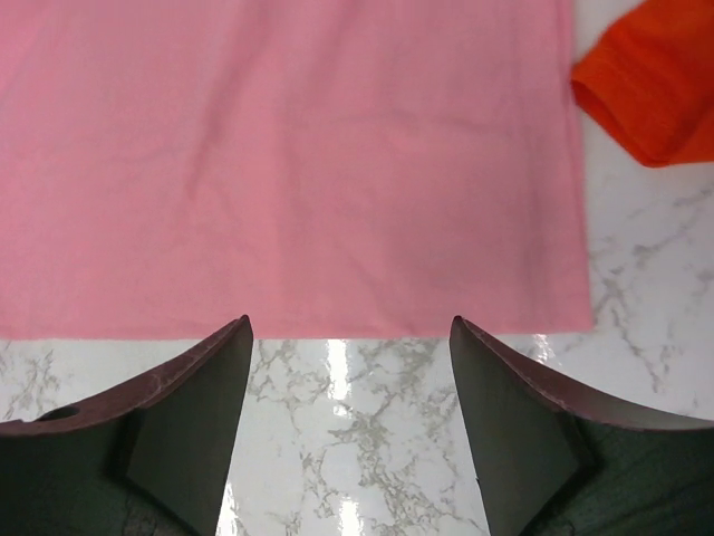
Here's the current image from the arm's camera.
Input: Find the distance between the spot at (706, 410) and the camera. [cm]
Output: 19.0 cm
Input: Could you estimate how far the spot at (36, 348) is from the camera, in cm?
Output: 30.8 cm
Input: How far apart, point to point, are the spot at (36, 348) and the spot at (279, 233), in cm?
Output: 21.3 cm
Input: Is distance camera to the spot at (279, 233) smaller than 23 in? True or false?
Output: True
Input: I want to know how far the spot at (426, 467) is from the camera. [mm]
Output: 234 mm
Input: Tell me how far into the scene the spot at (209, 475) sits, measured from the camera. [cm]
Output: 10.6 cm
